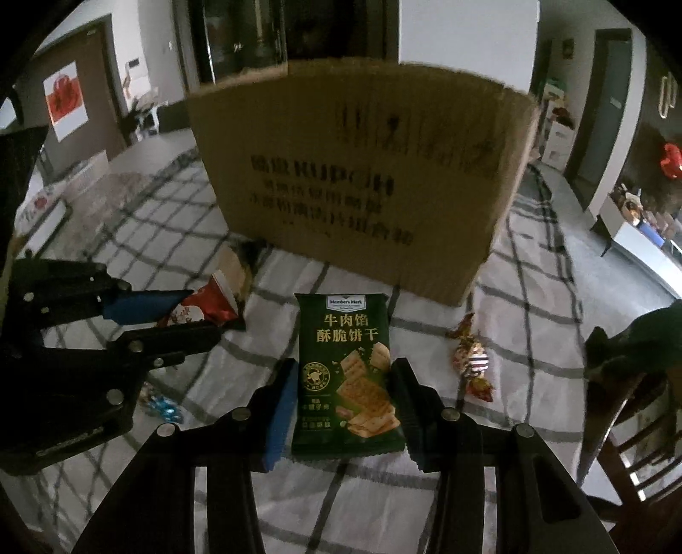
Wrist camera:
From the camera, how far is pixel 166,407 in meters? A rough figure will do.
=> approx. 0.13 m
For this image, is the camera closer to pixel 444,85 or not, when compared with pixel 508,424?
=> yes
Which one is more in the foreground, pixel 550,228 or pixel 218,373?
=> pixel 218,373
distance from pixel 444,85 to pixel 215,151 in meters? A rough figure will do.
=> approx. 0.17 m
depth from camera for pixel 536,331
(Unit: meters) A rough figure will do.
=> approx. 0.17 m
Distance of pixel 215,151 from the lens in meters? A rough figure will do.
=> approx. 0.16 m
